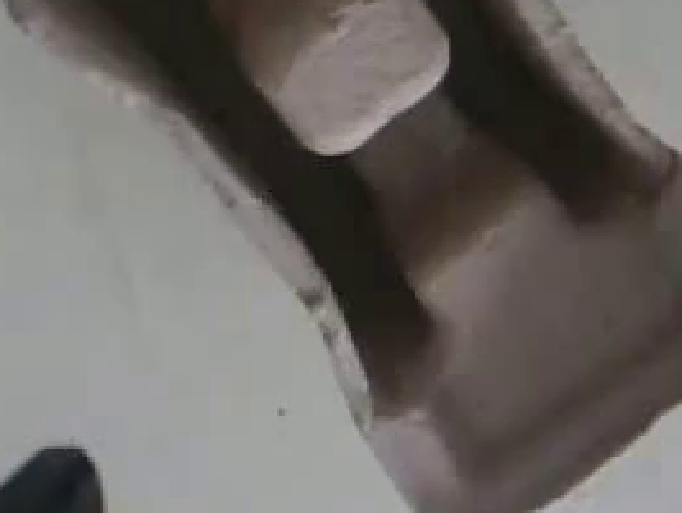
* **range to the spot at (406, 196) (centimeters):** 20.2
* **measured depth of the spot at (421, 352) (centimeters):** 19.8
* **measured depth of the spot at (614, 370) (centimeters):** 19.9
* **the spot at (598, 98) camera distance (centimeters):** 18.4
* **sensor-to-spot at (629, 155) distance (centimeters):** 18.9
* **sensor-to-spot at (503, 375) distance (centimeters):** 20.0
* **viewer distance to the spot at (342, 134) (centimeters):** 17.6
